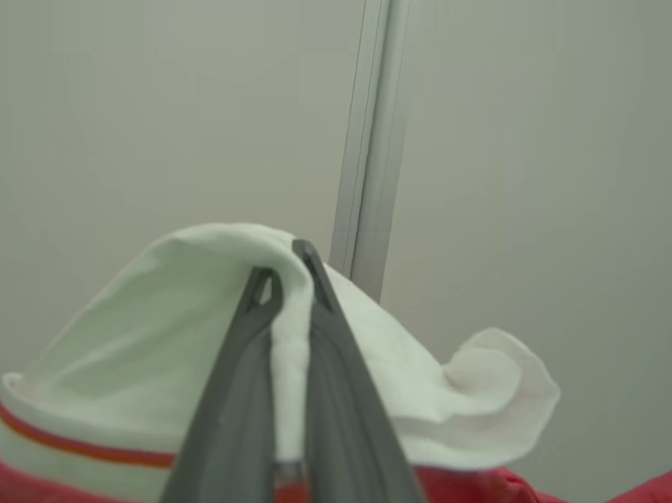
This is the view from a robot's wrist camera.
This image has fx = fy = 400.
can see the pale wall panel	Yes.
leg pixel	No leg in view.
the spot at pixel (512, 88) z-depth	0.487 meters.
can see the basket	No.
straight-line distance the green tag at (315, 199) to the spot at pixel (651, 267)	Not in the image.
